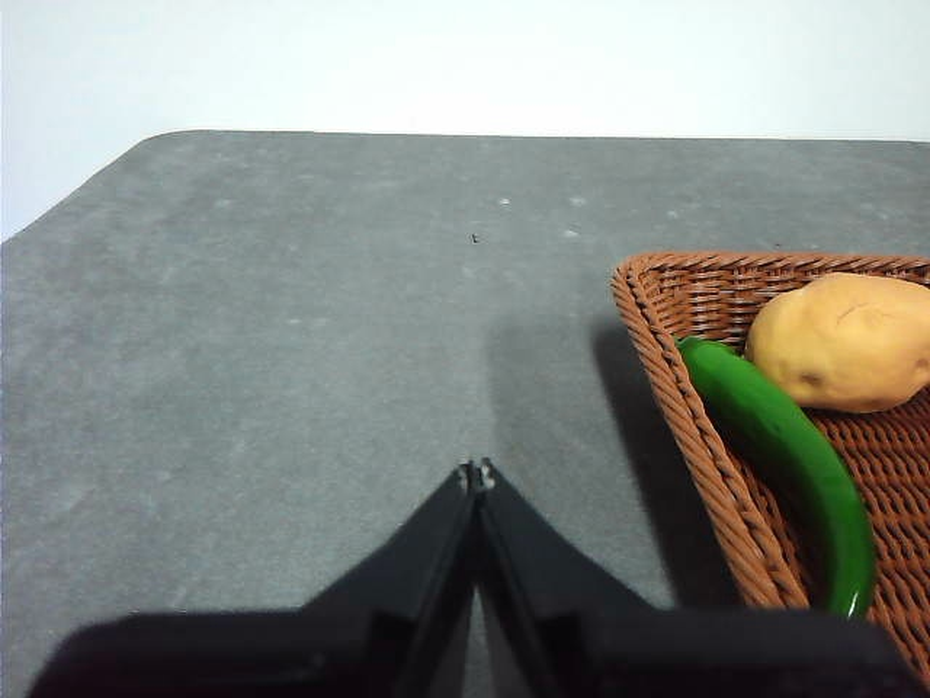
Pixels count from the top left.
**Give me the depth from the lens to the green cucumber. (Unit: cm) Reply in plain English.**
About 27.2 cm from the camera.

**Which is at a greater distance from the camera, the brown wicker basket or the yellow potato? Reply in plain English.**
The more distant is the brown wicker basket.

